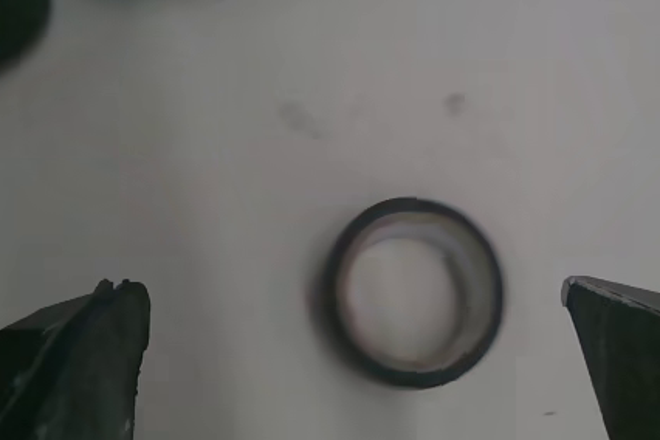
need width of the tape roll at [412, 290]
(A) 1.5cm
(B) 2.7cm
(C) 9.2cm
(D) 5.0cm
D
